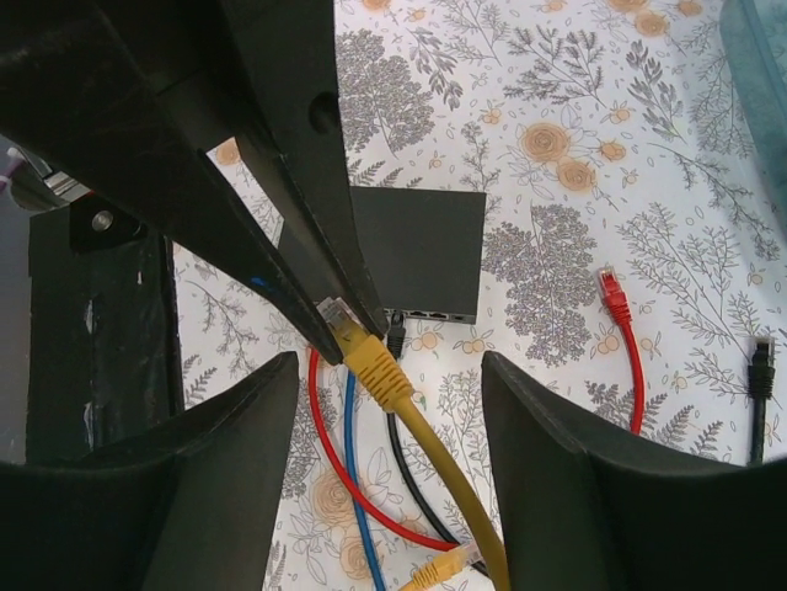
To be level with the black plug seen at <760, 368>, the gripper must still advance 9.2 centimeters.
With respect to the fingers, the yellow plug seen at <451, 560> is located on the right.
The yellow plug seen at <451, 560> lies at roughly 28.7 centimeters from the camera.
Horizontally, the black plug seen at <760, 368> is offset from the gripper to the right.
